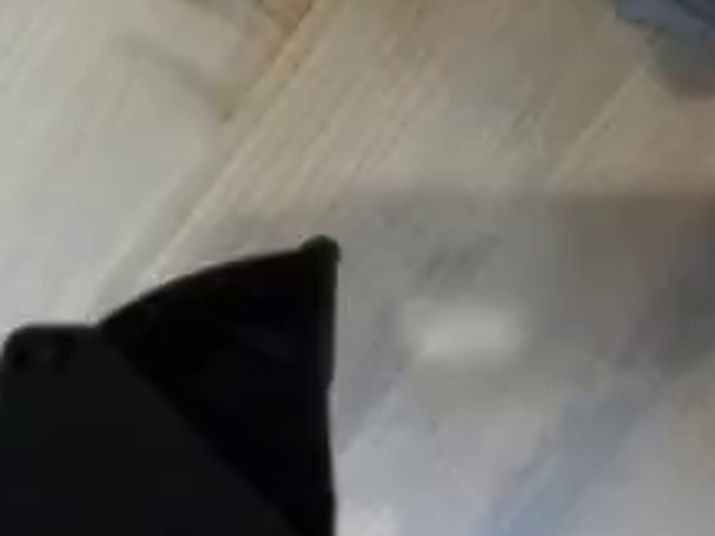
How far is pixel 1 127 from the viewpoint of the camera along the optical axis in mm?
385

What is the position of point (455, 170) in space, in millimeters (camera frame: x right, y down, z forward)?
(30, -30, 371)

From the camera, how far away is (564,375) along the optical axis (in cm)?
36.7

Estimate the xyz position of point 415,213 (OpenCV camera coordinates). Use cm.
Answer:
(1.8, -1.7, 37.2)

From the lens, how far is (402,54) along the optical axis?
37.4 cm

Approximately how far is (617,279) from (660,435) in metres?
0.048

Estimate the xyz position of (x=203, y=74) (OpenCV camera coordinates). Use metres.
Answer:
(-0.049, -0.062, 0.379)

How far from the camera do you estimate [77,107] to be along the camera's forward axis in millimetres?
383

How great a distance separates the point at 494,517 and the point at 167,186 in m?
0.143

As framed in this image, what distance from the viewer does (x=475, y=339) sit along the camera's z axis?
14.55 inches

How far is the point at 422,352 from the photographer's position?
37.1 cm

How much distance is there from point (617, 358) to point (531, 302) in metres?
0.030

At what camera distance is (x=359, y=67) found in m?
0.375

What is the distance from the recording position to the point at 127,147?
1.250 ft

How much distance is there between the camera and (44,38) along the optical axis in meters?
0.385
